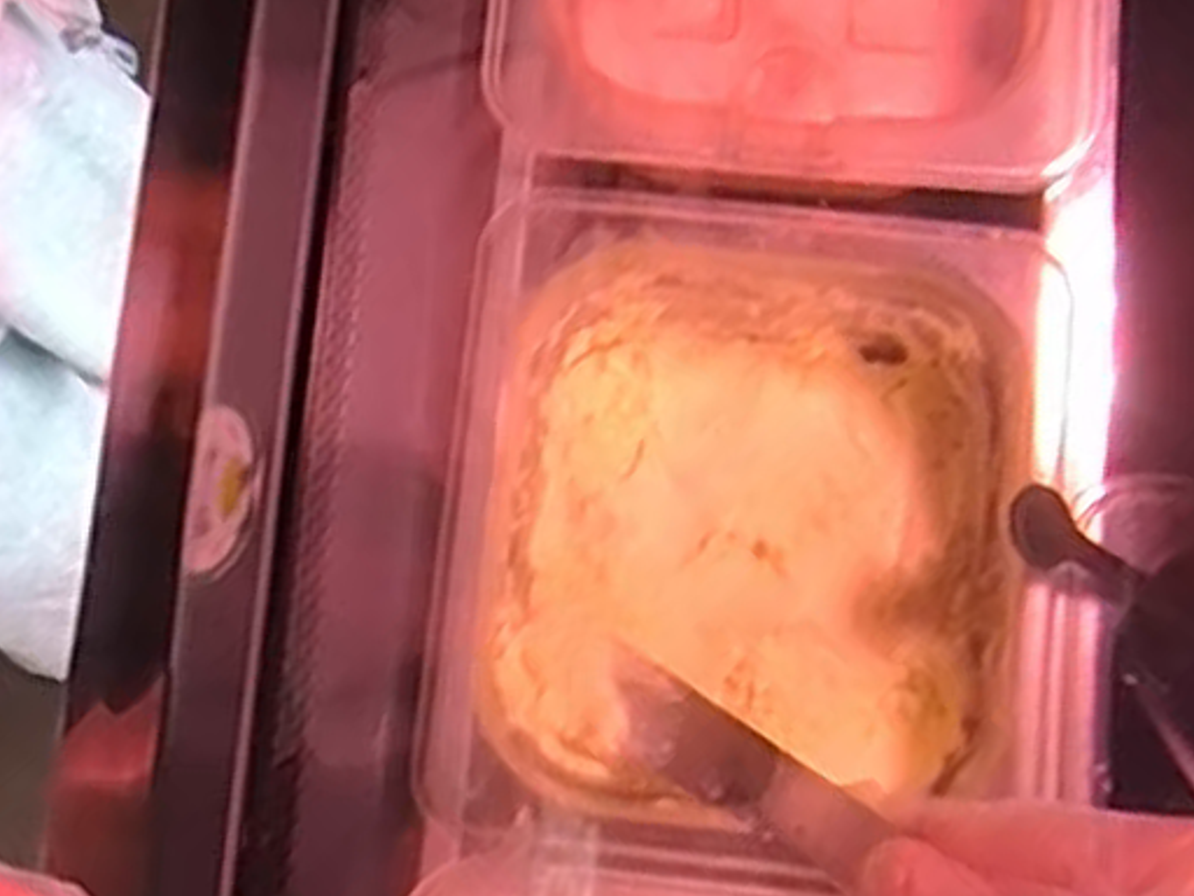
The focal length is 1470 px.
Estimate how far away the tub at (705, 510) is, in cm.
40.7
